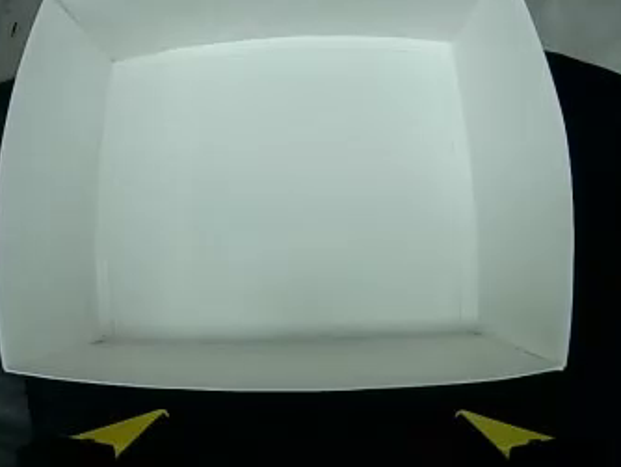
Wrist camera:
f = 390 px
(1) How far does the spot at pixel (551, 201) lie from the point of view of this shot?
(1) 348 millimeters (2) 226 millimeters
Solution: 2
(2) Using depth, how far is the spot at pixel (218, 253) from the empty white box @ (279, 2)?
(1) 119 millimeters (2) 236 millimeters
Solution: 2
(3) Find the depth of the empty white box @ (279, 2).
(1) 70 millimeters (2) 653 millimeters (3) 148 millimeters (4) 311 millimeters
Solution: 4
